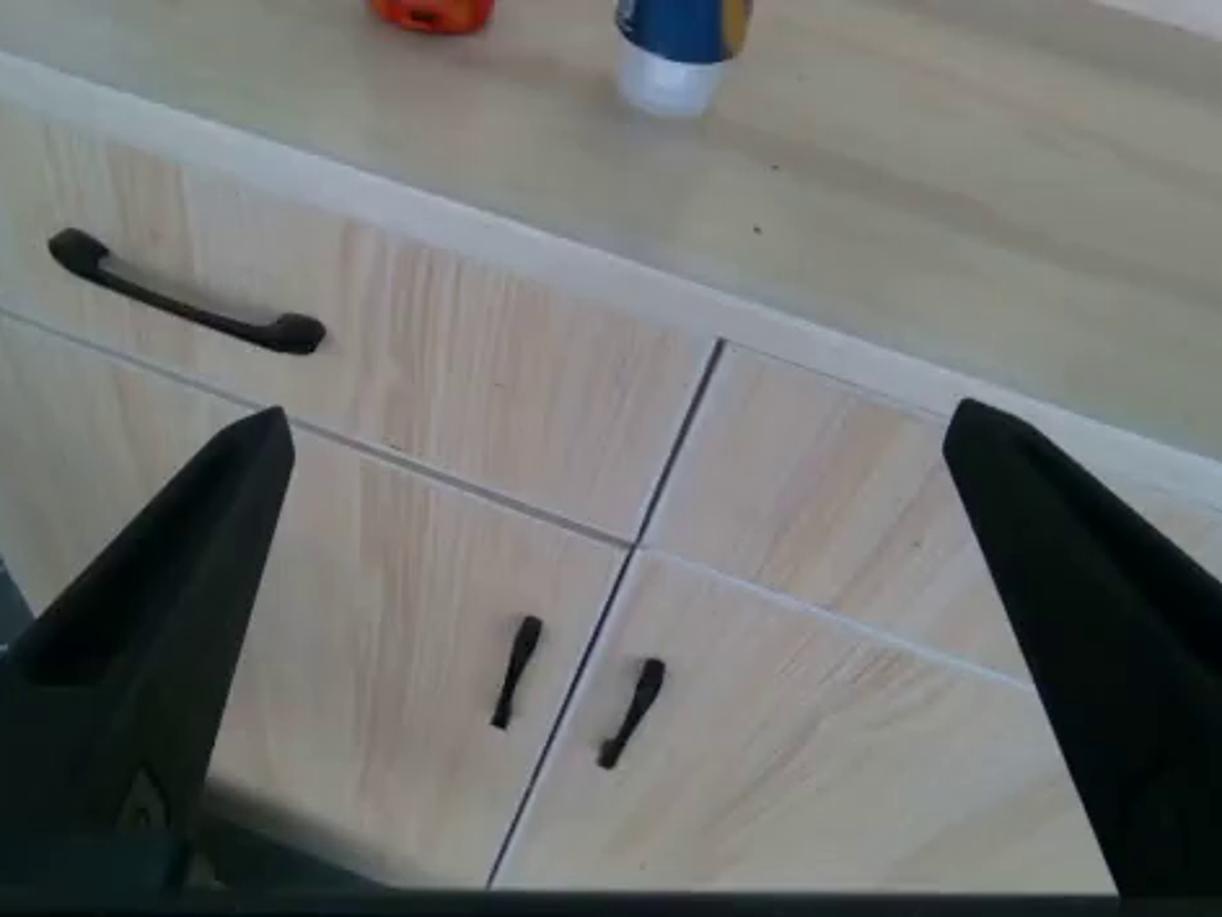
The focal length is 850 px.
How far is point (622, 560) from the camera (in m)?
0.420
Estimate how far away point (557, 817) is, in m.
0.742
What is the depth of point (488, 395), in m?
0.358
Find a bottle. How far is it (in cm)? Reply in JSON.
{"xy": [666, 79], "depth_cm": 36.1}
